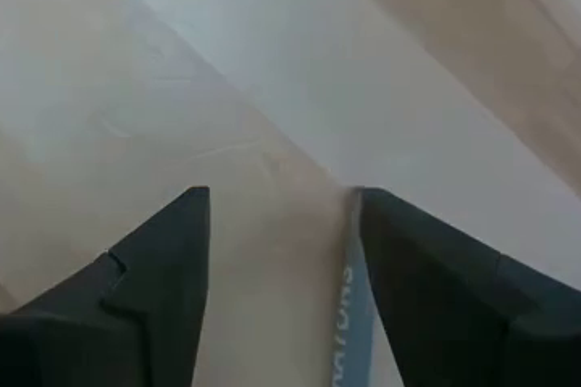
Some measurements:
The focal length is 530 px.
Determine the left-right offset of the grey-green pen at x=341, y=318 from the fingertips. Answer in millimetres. Right: 14 millimetres.
